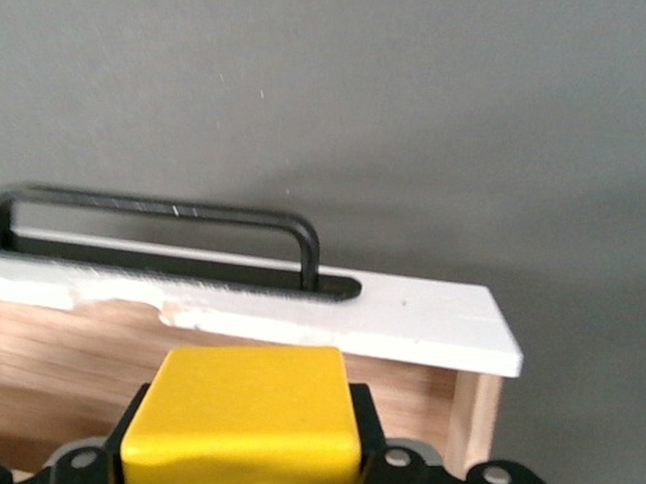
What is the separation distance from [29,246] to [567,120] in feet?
1.085

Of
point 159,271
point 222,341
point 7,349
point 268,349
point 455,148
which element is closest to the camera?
point 268,349

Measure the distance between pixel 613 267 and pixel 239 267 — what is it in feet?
0.870

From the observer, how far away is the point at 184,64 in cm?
37.0

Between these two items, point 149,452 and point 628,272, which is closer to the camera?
point 149,452

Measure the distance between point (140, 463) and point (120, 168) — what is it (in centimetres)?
32.3

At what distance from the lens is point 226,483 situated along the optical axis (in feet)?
0.365

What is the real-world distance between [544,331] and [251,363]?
31.1 cm

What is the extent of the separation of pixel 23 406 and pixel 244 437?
26.7 centimetres

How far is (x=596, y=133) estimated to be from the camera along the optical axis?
360 millimetres

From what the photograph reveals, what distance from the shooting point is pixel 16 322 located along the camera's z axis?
0.300 metres

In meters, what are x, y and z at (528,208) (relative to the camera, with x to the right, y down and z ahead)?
(0.138, -0.023, 0.376)

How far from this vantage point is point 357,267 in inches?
15.63

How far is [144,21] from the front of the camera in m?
0.364

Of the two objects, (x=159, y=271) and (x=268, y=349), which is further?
(x=159, y=271)

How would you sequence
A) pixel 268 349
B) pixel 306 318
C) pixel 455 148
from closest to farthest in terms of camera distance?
pixel 268 349 → pixel 306 318 → pixel 455 148

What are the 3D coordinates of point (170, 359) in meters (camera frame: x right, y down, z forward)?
(-0.041, 0.032, 0.143)

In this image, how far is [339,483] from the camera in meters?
0.114

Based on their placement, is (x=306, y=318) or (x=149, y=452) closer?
(x=149, y=452)

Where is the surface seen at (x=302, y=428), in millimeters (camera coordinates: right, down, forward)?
(-5, 40, 115)

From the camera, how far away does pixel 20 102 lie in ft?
1.268

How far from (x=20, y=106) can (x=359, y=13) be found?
26.0 centimetres

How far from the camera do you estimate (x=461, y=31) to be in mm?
350
